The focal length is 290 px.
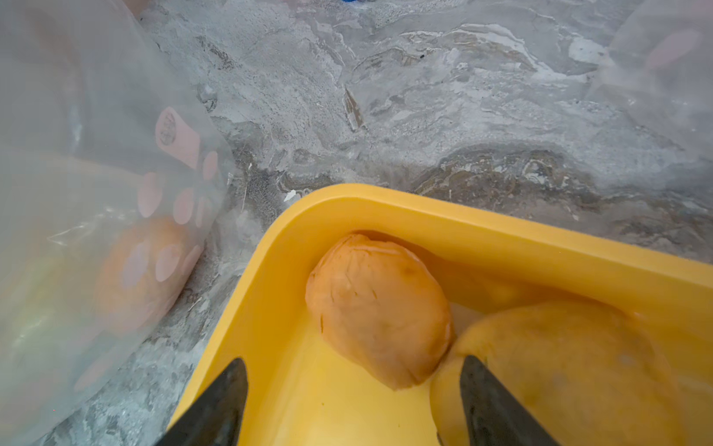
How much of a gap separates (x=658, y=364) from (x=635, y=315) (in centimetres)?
2.5

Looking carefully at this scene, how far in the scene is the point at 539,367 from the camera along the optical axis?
111 mm

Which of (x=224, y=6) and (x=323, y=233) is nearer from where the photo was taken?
(x=323, y=233)

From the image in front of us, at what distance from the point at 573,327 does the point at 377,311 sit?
8.0cm

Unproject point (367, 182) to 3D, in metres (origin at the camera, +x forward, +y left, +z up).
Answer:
(0.237, -0.008, 0.031)

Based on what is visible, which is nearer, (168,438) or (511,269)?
(168,438)

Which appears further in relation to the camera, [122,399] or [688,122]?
[122,399]

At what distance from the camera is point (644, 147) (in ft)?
0.589

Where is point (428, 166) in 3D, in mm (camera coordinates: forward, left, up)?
(224, -55, 42)

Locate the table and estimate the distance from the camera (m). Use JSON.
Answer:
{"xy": [406, 87], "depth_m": 0.256}

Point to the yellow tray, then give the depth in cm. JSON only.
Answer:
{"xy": [452, 217], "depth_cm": 12.8}

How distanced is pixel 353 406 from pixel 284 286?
0.080m

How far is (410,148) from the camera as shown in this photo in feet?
0.768

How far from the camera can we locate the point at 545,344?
0.114 m

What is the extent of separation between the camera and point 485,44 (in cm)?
24.4

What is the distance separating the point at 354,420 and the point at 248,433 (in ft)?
0.204

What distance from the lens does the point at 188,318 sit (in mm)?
249

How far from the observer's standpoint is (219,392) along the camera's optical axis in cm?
8.0

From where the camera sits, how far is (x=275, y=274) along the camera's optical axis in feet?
0.544
